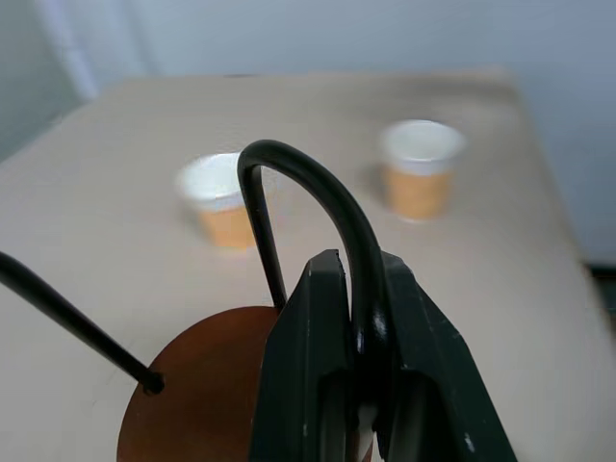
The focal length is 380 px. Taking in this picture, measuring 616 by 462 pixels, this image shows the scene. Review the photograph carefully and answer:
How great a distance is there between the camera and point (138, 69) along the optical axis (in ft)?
2.948

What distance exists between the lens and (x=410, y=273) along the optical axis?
2.99 inches

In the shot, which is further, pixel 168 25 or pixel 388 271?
pixel 168 25

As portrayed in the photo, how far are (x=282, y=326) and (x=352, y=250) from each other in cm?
2.0

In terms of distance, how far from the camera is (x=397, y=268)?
0.254ft

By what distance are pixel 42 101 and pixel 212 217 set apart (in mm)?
772

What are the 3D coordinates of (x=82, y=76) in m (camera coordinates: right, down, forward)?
(-0.554, -0.383, 0.918)

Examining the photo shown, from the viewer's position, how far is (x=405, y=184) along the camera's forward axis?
36.1cm

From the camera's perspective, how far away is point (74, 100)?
921mm

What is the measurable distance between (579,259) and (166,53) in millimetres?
883

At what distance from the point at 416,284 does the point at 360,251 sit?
13mm

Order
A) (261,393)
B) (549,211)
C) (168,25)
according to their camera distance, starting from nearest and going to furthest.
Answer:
(261,393), (549,211), (168,25)

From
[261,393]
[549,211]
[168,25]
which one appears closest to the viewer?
[261,393]

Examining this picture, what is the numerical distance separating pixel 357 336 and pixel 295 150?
0.041m

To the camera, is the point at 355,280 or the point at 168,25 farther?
the point at 168,25

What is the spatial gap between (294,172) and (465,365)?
0.048 m

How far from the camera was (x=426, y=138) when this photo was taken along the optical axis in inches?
14.69

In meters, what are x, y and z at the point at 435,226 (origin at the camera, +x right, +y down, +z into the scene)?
(0.130, -0.006, 0.390)

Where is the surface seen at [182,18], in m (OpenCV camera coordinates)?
(-0.269, -0.457, 0.801)

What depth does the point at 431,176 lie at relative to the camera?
35.5 centimetres

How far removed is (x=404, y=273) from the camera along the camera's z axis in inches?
2.98

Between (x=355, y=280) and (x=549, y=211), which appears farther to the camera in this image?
(x=549, y=211)

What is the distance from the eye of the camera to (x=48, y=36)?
84.2cm
